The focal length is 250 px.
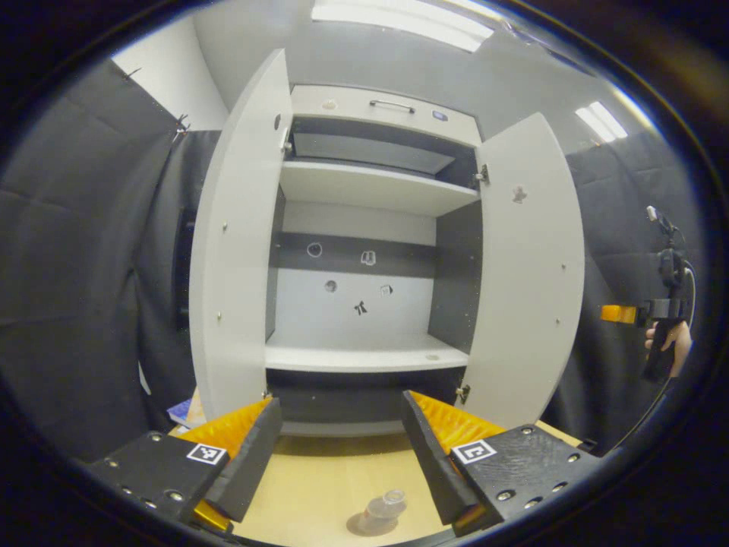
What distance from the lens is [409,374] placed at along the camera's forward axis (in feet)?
2.476

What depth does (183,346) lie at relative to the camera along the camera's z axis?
2.480ft

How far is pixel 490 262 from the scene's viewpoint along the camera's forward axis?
0.534 meters

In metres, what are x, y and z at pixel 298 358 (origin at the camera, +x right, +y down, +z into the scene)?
(-0.138, 0.208, 0.475)

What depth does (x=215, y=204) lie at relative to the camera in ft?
0.554

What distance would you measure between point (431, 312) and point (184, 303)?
952mm

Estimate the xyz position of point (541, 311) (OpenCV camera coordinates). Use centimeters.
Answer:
(33.7, 7.6, 36.2)

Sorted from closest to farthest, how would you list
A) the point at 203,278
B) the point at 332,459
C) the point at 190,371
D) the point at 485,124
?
the point at 203,278
the point at 332,459
the point at 485,124
the point at 190,371

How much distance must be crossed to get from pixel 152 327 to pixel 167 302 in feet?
0.517

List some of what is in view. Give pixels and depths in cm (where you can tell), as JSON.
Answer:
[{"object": "bottle", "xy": [383, 510]}, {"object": "wooden tabletop", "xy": [318, 486]}, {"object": "cabinet", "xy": [371, 229], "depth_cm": 77.3}]

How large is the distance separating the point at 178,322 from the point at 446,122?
4.054 feet

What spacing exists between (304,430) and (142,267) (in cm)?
94.1

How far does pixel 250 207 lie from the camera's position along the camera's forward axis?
0.282 meters

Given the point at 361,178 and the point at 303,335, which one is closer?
the point at 361,178

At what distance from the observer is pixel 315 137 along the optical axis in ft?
1.905

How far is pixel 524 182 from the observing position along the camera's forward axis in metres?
0.404

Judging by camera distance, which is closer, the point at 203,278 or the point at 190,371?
the point at 203,278

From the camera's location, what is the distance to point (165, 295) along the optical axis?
2.414 ft
